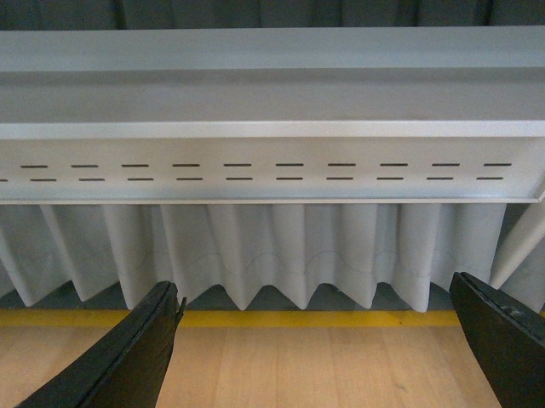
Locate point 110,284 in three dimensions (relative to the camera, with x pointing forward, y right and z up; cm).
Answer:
(76.6, -36.9, -17.4)

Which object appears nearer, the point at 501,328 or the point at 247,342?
the point at 501,328

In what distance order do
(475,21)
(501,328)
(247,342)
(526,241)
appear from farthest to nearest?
(247,342) > (526,241) > (475,21) > (501,328)

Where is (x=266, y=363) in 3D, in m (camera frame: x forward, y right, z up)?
(0.704, -0.014, -0.324)

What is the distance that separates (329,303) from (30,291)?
0.66 metres

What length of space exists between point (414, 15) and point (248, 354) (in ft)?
2.33

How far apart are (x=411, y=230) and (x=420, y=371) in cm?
28.8

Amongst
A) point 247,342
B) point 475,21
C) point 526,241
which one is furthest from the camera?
point 247,342

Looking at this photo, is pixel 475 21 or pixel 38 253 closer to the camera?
pixel 475 21

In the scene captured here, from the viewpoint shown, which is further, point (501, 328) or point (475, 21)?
point (475, 21)

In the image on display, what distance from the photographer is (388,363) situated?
70.1 cm

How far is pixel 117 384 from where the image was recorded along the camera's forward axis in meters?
0.07

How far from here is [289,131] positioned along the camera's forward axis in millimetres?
424

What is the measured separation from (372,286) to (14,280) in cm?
72.6

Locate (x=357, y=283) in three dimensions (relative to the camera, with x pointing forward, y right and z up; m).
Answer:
(0.736, 0.183, -0.164)

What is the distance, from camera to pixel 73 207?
0.74m

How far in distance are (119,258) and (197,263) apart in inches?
6.45

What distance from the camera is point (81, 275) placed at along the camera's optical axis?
0.69 metres

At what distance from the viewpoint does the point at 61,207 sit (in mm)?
730

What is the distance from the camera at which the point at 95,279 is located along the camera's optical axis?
0.73m

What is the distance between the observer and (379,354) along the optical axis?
0.72 metres

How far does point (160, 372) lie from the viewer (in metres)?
0.09

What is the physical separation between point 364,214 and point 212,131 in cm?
36.9
